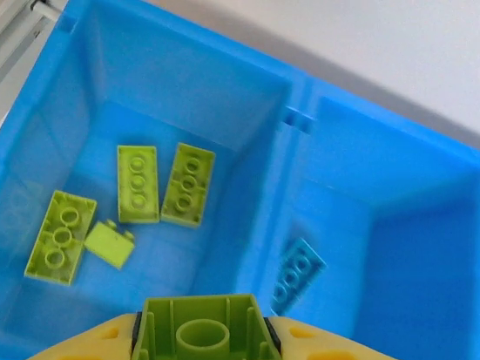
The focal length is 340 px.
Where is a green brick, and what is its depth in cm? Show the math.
Pixel: (138, 183)
Opposite edges: (137, 146), (139, 222)
Span in pixels = sqrt((139 - 137)^2 + (222 - 146)^2) = 76 px
Physical span: about 6.2 cm
Distance = focal length * physical span / span in pixels = 340 * 6.2 / 76 = 27.7 cm
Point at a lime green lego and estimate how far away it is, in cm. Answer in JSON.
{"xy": [206, 357], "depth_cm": 7.6}
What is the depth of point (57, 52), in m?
0.188
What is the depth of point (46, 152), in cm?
22.0
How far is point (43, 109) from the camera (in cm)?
19.4
